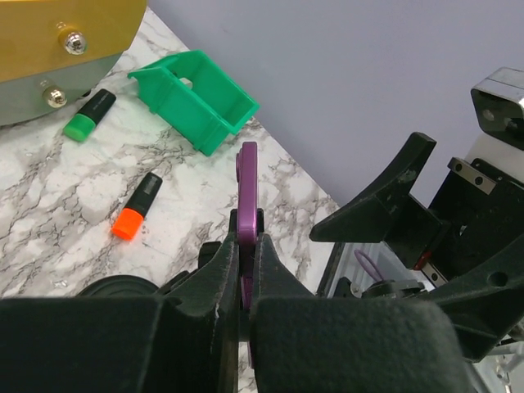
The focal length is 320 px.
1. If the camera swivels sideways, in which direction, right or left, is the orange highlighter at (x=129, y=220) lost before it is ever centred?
right
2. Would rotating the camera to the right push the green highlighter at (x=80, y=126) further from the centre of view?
yes
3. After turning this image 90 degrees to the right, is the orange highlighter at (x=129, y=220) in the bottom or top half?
top
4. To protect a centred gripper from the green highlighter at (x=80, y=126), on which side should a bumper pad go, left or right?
left
